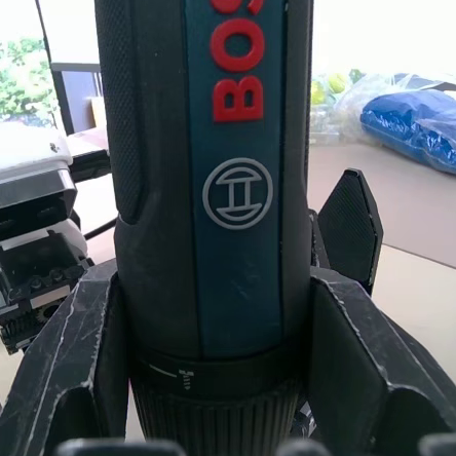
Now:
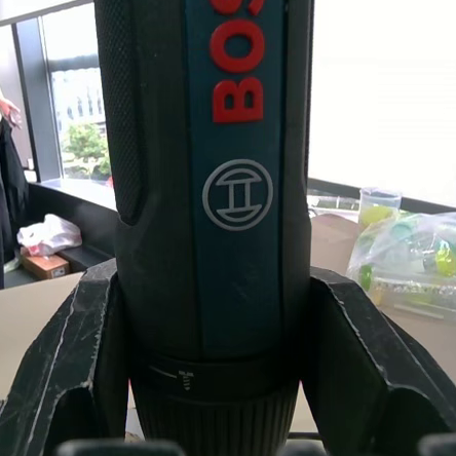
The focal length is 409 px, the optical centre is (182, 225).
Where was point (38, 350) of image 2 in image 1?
on the gripper
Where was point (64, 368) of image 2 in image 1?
on the gripper
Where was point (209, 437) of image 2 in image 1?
on the gripper
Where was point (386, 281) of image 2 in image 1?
hidden
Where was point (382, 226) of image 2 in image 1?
hidden
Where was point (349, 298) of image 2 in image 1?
on the gripper
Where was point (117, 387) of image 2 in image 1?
on the gripper
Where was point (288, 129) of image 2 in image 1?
on the gripper
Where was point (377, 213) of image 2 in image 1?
hidden
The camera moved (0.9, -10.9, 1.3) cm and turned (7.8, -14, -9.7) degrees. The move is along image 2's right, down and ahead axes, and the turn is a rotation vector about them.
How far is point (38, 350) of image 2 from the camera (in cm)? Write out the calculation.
Same point in image 1: it moves with the camera, so can't triangulate
Estimated depth ~ 6.2 cm
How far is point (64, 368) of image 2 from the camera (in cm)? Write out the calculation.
Same point in image 1: it moves with the camera, so can't triangulate
Estimated depth ~ 5.8 cm
